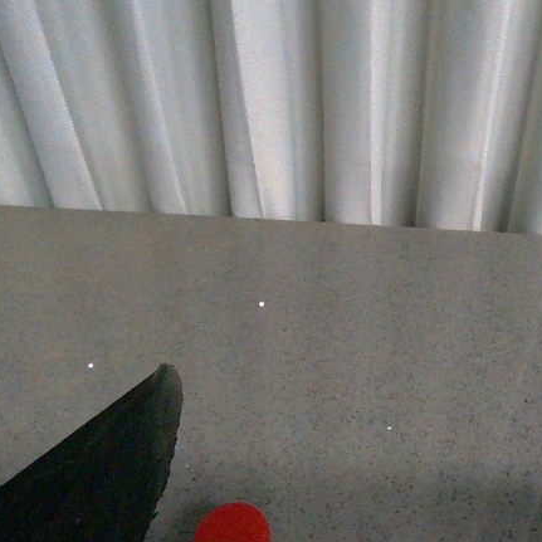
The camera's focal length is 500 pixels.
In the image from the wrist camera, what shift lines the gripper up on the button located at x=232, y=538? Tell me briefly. 0.060 meters to the left and 0.168 meters down, roughly.
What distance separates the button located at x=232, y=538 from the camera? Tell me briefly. Estimated at 0.250 meters.
